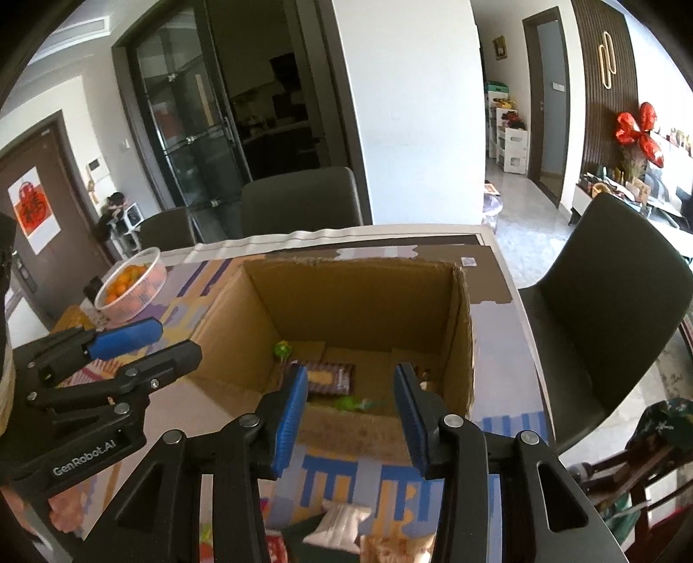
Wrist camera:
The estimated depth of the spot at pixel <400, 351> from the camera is 1 ft.
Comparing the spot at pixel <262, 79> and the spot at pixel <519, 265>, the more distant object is the spot at pixel <262, 79>.
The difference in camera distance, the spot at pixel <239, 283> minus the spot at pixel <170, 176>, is -4 ft.
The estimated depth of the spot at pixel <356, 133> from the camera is 4 ft.
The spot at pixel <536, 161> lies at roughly 8 ft from the camera.
